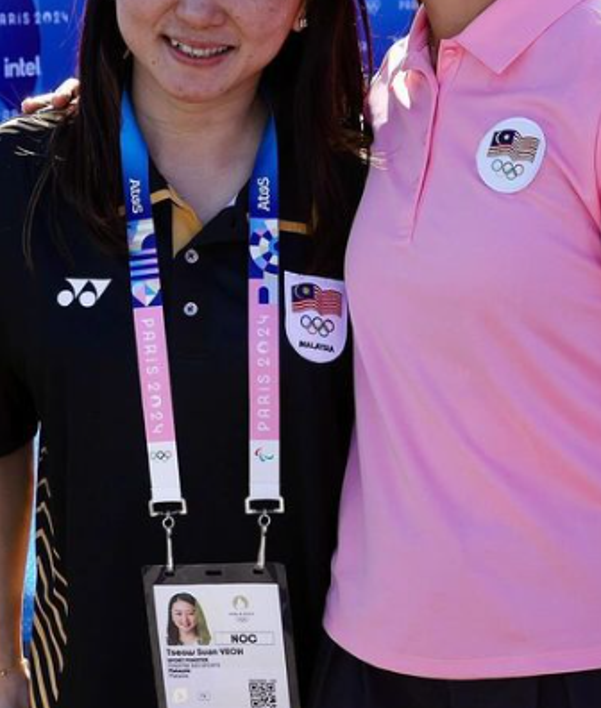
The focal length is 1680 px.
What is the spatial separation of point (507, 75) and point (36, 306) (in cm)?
65

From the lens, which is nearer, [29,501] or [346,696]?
[346,696]

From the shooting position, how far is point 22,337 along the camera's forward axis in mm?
2148

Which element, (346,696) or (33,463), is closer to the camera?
(346,696)

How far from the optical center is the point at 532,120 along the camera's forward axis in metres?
1.87

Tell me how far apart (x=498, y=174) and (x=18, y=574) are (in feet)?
3.07

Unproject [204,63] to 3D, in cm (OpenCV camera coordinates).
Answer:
(-12, -37, 215)

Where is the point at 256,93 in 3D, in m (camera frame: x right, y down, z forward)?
(-0.06, -0.36, 2.29)

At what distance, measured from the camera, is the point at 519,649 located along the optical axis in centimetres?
192

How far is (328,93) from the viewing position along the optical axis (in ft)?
7.36

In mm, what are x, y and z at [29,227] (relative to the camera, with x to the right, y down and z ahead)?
(-342, -159, 2129)

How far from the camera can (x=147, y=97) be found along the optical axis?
7.40ft

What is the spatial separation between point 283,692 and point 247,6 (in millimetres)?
868

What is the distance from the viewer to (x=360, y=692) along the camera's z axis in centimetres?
202

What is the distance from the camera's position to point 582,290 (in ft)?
6.03

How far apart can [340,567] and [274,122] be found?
1.96 ft

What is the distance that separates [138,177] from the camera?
2.12m

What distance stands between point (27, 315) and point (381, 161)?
49cm

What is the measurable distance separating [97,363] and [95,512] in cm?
19

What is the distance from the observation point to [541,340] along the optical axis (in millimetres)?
1853
